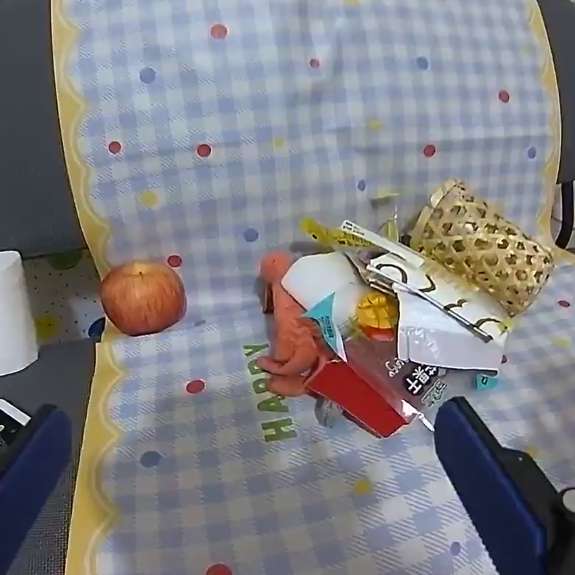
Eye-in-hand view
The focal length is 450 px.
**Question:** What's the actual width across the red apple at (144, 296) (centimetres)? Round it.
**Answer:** Measured across, the red apple at (144, 296) comes to 8 cm.

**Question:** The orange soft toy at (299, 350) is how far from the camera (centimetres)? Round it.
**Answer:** The orange soft toy at (299, 350) has a depth from the camera of 33 cm.

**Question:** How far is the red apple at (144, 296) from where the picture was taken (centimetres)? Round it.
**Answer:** The red apple at (144, 296) appears at a camera distance of 41 cm.

